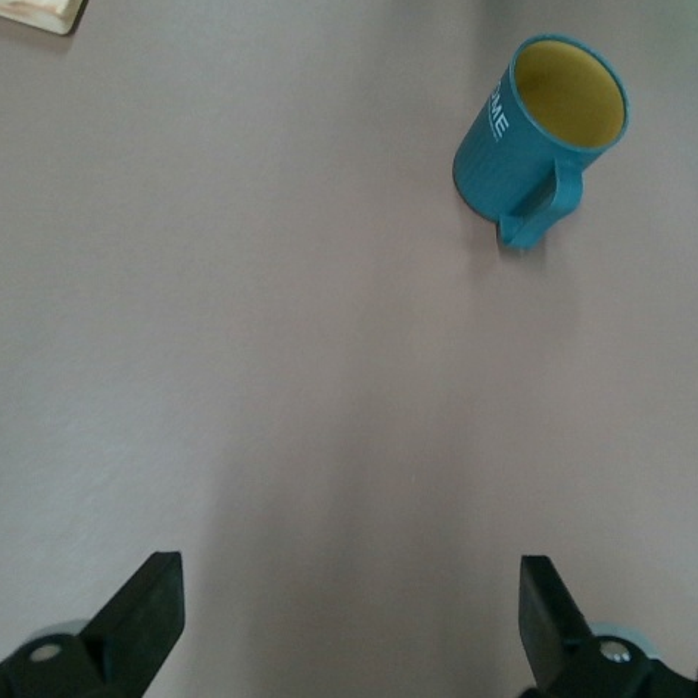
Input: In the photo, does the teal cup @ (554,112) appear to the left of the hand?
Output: nope
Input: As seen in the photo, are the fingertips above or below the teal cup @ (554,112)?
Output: below
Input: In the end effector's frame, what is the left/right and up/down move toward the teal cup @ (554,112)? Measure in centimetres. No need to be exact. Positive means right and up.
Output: (12, 20)
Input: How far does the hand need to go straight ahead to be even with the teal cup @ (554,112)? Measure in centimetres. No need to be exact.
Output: 24
